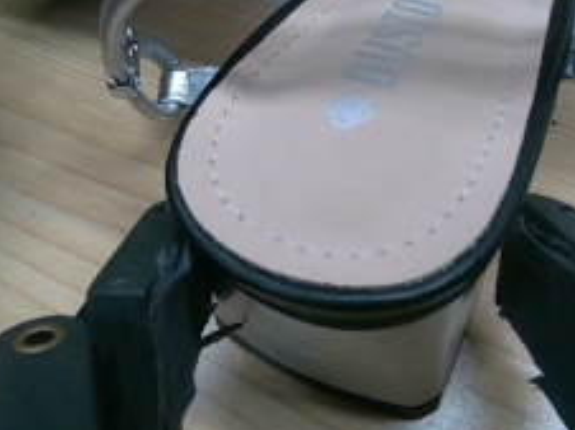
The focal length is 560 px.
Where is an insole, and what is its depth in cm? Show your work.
Location: (352, 136)
Opposite edges: (232, 71), (517, 157)
Apparent size = sqrt((517 - 232)**2 + (157 - 71)**2) = 298 px
True size ~ 4.1 cm
Distance = focal length * true size / apparent size = 560 * 4.1 / 298 = 7.7 cm
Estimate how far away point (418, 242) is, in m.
0.06
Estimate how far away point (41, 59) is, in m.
0.18
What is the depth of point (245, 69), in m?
0.08
